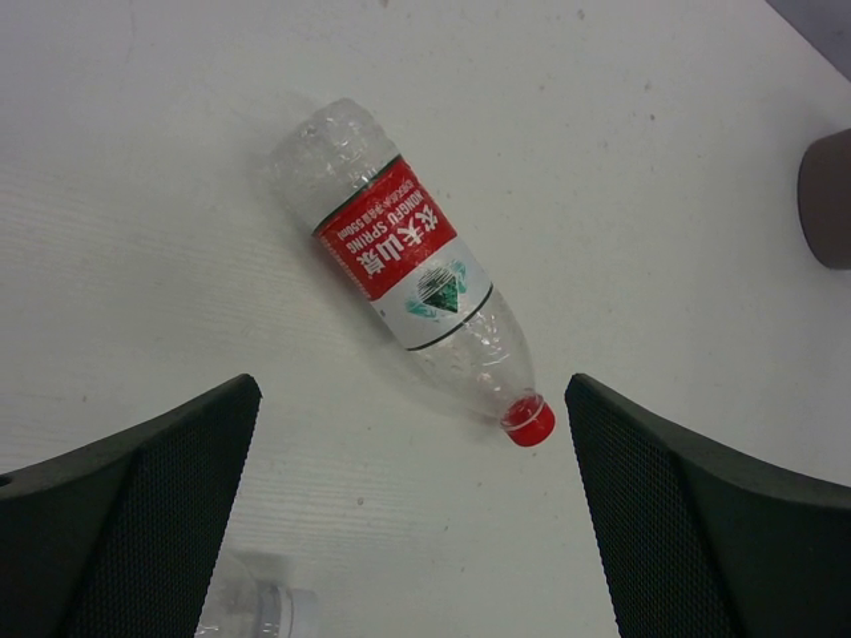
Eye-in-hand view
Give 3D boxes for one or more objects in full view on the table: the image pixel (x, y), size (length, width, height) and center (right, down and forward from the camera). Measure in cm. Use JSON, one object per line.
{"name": "plastic water bottle", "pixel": [339, 172], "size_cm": [22.2, 5.3, 6.1], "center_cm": [-0.1, -0.8, 29.5]}

